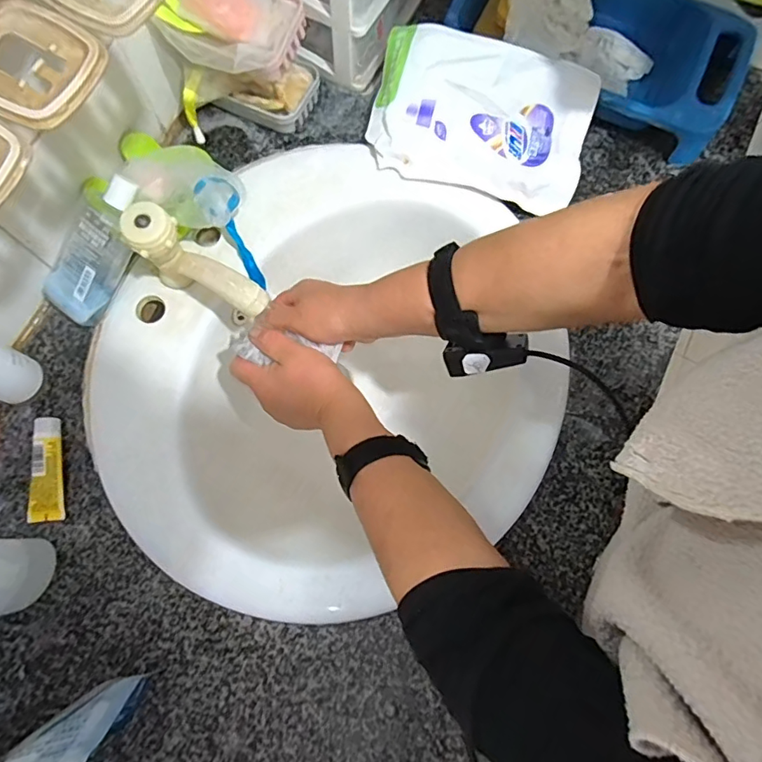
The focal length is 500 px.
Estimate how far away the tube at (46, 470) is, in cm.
46.0
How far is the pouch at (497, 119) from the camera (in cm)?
53.7
